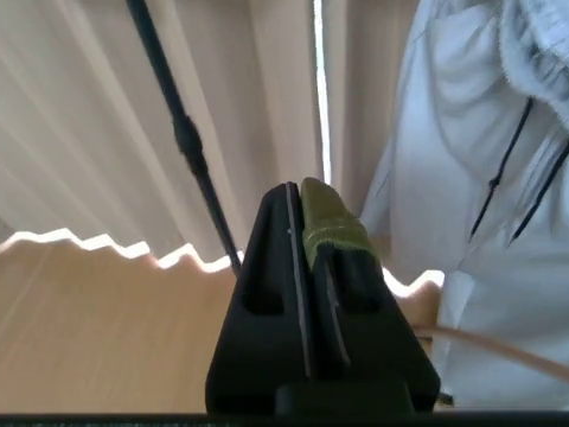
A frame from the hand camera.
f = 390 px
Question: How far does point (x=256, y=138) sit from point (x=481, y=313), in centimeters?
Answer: 54.9 cm

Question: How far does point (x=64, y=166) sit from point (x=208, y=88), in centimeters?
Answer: 59.3 cm

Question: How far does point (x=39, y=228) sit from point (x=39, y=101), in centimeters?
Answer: 86.7 cm

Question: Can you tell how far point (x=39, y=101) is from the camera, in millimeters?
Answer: 822 mm

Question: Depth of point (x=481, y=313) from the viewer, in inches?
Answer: 24.3 in

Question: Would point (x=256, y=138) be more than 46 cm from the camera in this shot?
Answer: yes

